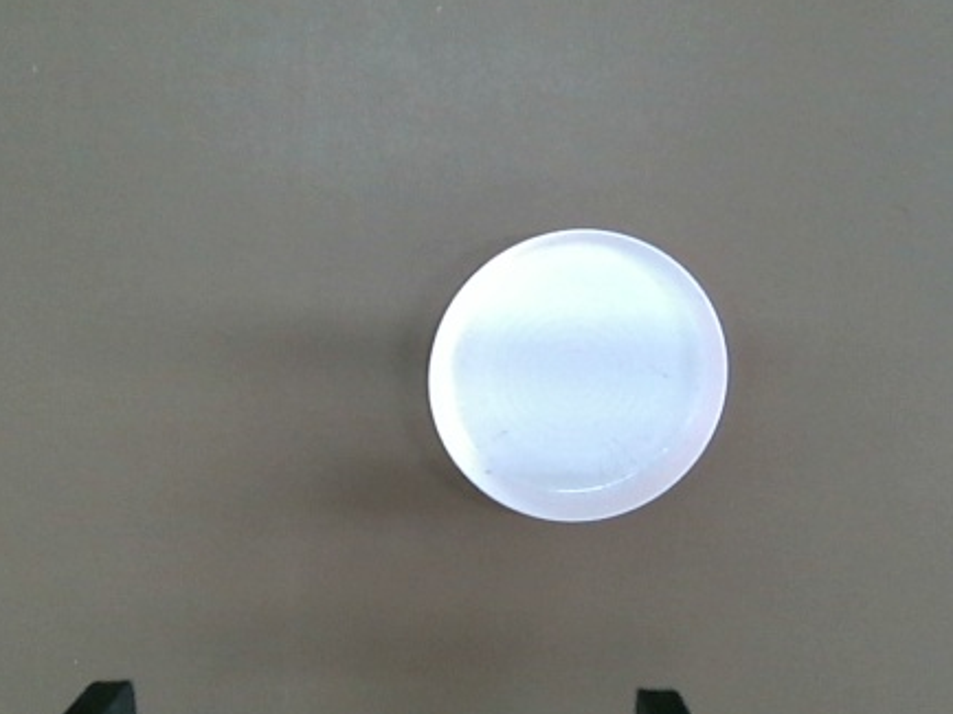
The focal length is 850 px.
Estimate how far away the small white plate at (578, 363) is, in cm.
52.8
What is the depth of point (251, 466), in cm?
55.8
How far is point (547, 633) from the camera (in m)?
0.59
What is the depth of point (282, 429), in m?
0.55
